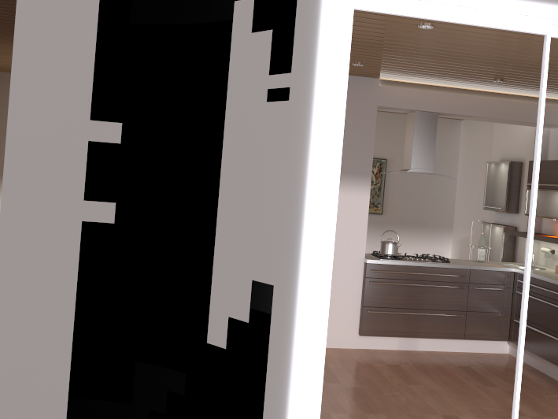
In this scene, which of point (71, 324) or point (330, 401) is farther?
point (330, 401)

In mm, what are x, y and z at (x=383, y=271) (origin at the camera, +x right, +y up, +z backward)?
(1035, -610, -6861)

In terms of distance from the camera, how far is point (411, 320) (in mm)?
6965

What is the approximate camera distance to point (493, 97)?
23.2 feet

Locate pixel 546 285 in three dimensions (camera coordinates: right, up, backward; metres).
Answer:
(2.52, -0.72, -6.48)

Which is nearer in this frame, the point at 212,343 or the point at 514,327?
the point at 212,343

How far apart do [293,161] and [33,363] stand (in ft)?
4.83

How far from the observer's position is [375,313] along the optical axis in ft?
22.7

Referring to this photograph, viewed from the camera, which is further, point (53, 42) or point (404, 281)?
point (404, 281)

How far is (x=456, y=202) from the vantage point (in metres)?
10.1

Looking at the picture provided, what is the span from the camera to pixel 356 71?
21.4 ft

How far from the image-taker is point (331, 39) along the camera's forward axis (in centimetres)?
329

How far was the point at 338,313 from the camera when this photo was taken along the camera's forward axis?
6.93 meters

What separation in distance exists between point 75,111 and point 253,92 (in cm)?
80

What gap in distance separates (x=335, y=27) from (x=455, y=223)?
7263 mm

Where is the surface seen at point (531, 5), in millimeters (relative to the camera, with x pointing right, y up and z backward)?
(1271, 1024, -3422)

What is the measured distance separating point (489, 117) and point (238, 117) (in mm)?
4512

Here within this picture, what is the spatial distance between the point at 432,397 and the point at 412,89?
305 cm

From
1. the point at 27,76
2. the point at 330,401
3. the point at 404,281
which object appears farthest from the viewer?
the point at 404,281

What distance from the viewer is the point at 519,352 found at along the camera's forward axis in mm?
3561

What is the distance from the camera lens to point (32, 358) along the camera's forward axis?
3.17 metres

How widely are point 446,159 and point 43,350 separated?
7.86m

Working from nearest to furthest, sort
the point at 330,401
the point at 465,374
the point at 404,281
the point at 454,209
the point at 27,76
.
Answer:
the point at 27,76, the point at 330,401, the point at 465,374, the point at 404,281, the point at 454,209
